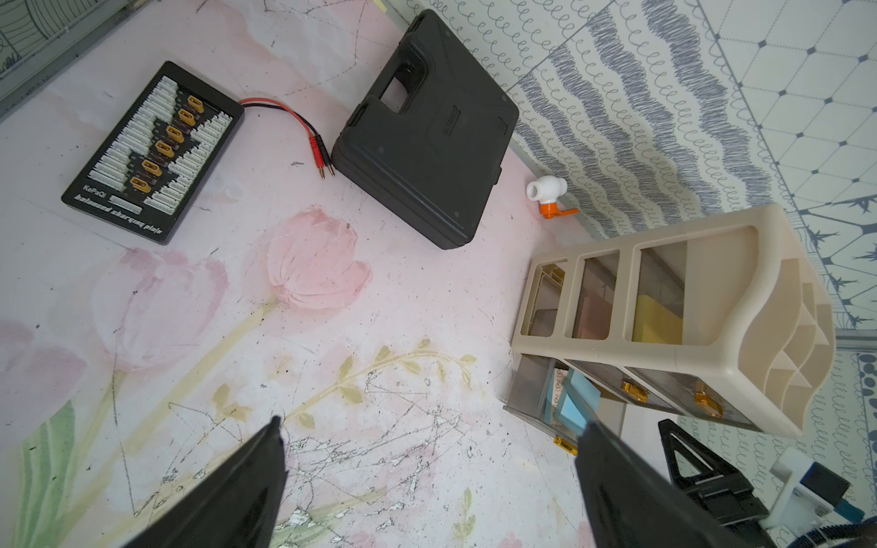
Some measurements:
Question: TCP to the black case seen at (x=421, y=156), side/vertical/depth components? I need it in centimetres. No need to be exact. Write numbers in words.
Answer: left one centimetre, up three centimetres and forward thirty centimetres

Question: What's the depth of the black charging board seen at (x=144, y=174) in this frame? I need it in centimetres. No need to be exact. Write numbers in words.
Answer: twenty-six centimetres

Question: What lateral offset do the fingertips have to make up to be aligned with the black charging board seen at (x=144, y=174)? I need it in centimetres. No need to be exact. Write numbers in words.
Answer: left twenty-four centimetres

